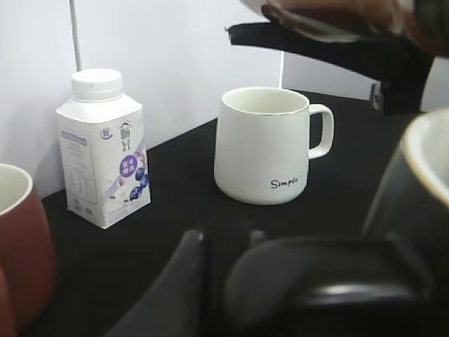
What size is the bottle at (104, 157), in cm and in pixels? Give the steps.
Actual size ≈ 12.9 cm
Opposite edges: (95, 69), (111, 225)
Apparent size = sqrt((111 - 95)^2 + (225 - 69)^2) = 157 px
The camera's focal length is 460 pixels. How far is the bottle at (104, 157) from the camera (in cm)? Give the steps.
Distance from the camera = focal length * actual size / apparent size = 460 * 12.9 / 157 = 37.8 cm
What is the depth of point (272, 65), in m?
0.73
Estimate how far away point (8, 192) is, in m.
0.29
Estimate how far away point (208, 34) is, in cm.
57.2
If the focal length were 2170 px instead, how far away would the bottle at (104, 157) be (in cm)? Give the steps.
Distance from the camera = focal length * actual size / apparent size = 2170 * 12.9 / 157 = 178.3 cm
